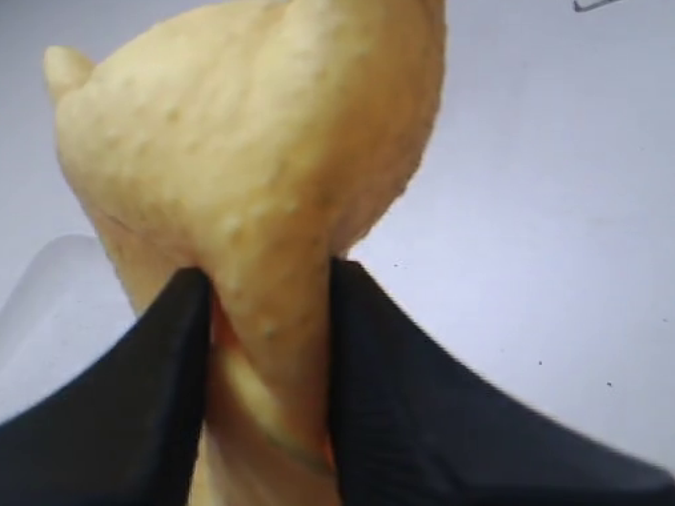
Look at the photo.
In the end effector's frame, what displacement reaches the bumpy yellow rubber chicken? 0.003 meters left, 0.045 meters up, 0.019 meters back
